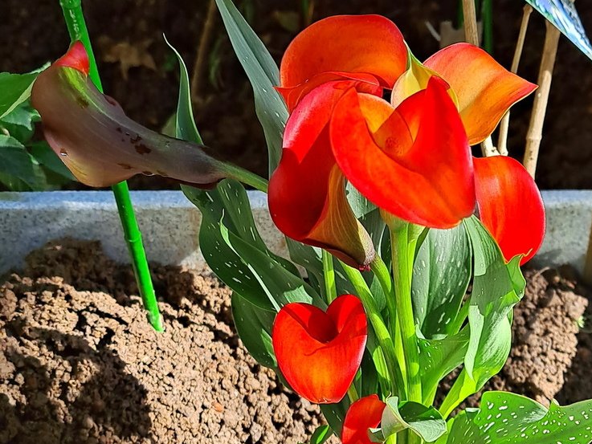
- Looking at this photo, what's the depth of the green flower stem at pixel (x=405, y=307)? I need it in mm. A rough figure will do.
- 696 millimeters
- Looking at this photo, what's the depth of the orange calla lily flower at pixel (x=315, y=185)? I need it in mm. A rough figure will do.
- 590 millimeters
- Looking at this photo, what's the depth of the leaf with white spots at pixel (x=516, y=441)? I need it in mm. A rough figure will do.
- 708 millimeters
- Looking at this photo, what's the depth of the red calla lily bloom at pixel (x=110, y=132)? I need it in mm. A rough figure will do.
- 622 millimeters
- Looking at this photo, what's the depth of the point at (x=348, y=356)? I need it in mm. A rough figure will do.
- 642 millimeters
